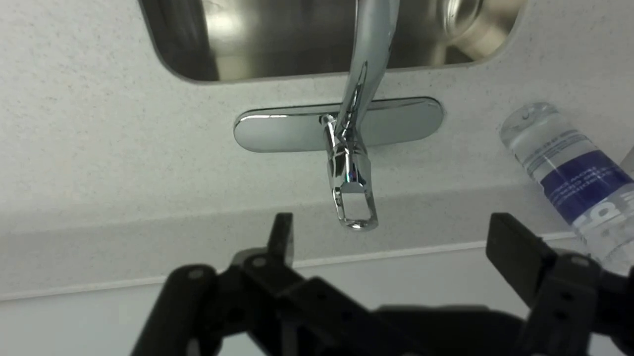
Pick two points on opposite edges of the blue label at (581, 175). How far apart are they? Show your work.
Actual size ≈ 5.4 cm
Edge pixels: (571, 160), (598, 201)
Apparent size = √((598 - 571)² + (201 - 160)²) = 49 px
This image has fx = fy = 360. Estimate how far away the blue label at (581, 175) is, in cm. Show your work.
Distance from the camera = focal length × actual size / apparent size = 360 × 5.4 / 49 = 39.7 cm
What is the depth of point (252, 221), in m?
0.517
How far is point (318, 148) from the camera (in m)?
0.450
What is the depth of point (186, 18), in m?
0.460
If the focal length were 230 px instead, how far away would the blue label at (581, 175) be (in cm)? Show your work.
Distance from the camera = focal length × actual size / apparent size = 230 × 5.4 / 49 = 25.3 cm
